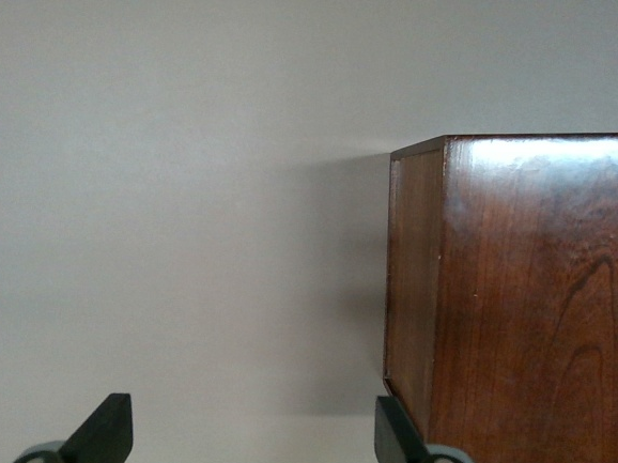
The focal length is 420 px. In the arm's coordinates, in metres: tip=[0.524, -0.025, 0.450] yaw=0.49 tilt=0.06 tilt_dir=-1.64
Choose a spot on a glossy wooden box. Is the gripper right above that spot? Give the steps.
Glossy wooden box: at (503, 326)
Spot straight below the gripper: (282, 260)
Gap right in the image ≈ 0.222 m
Gap up in the image ≈ -0.040 m
Image right, in the arm's axes = (cos(yaw), sin(yaw)) = (cos(0.49), sin(0.49)) = (0.882, 0.471)
Image up, in the arm's axes = (-sin(yaw), cos(yaw)) = (-0.471, 0.882)
Move = gap right * image right + gap up * image up = 0.222 * (0.882, 0.471) + (-0.040) * (-0.471, 0.882) = (0.215, 0.069) m
Target = tip + move = (0.524, -0.025) + (0.215, 0.069) = (0.739, 0.044) m
Length of the move = sqrt(0.215^2 + 0.069^2) = 0.226 m
Lined up (within 0.02 m)? 0.226 >= 0.02, so no
